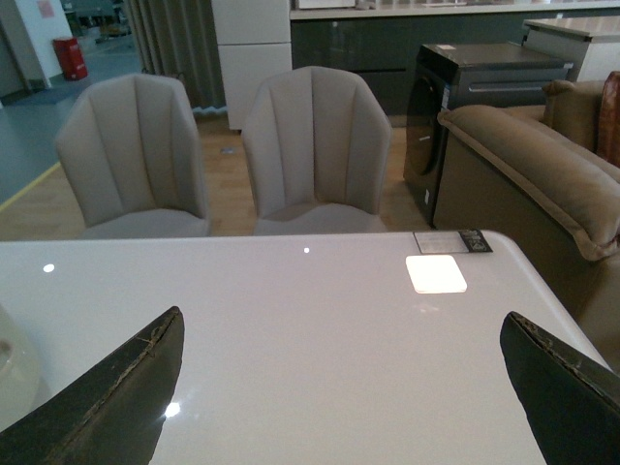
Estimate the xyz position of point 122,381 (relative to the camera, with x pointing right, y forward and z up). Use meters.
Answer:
(-0.036, 0.072, -0.027)

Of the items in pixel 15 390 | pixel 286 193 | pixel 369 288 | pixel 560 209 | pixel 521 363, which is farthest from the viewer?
pixel 286 193

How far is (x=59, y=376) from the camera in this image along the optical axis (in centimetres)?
49.3

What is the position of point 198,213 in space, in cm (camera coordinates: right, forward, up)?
(-39.6, 136.3, 8.3)

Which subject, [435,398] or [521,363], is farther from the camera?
[435,398]

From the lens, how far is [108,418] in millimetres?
68

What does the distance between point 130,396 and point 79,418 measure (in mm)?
12

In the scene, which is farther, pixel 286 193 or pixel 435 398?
pixel 286 193

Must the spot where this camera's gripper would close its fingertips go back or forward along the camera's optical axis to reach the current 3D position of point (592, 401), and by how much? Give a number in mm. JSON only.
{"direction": "back", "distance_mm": 29}

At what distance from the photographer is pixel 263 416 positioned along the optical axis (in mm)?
448

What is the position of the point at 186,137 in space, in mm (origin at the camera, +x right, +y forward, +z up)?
(-388, 1207, 314)

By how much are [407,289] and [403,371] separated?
0.169m

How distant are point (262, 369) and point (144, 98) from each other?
1020 millimetres

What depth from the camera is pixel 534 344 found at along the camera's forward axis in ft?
0.283

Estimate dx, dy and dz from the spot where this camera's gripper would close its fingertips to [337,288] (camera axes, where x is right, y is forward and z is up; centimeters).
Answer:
(3.8, 54.7, -6.3)

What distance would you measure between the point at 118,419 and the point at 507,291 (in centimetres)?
67.2

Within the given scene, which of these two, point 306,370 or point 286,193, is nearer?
point 306,370

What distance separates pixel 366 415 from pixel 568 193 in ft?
2.949

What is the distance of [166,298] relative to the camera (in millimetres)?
633

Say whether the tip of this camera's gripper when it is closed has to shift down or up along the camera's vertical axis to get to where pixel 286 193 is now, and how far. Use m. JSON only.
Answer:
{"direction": "up", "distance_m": 0.170}

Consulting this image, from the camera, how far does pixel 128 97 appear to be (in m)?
1.193

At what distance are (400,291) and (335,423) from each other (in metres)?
0.261

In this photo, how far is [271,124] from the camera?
116.6 cm

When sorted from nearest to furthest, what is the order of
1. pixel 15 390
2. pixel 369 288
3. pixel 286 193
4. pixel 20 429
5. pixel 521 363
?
pixel 20 429, pixel 521 363, pixel 15 390, pixel 369 288, pixel 286 193

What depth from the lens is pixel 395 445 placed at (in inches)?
16.57

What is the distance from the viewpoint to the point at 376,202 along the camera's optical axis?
1260 millimetres

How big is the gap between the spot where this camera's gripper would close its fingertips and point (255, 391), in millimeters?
419
